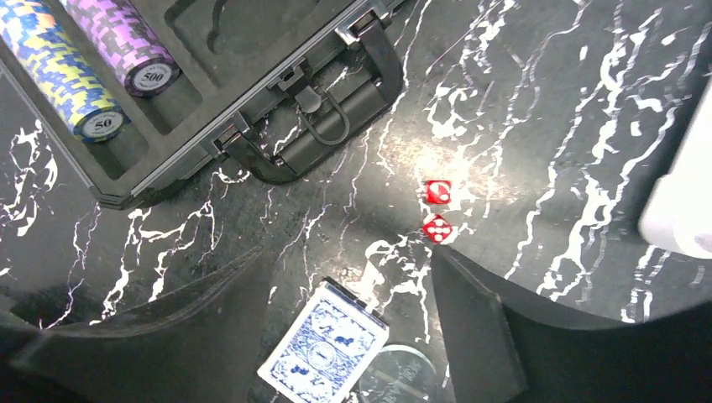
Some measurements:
the spot at pixel [537, 230] depth from viewpoint (inches): 11.1
more distant: the spot at pixel [192, 339] or the spot at pixel [444, 380]: spot at pixel [444, 380]
the spot at pixel [620, 71] camera distance (inches): 10.7
depth to the spot at pixel [43, 244] (inches): 12.8
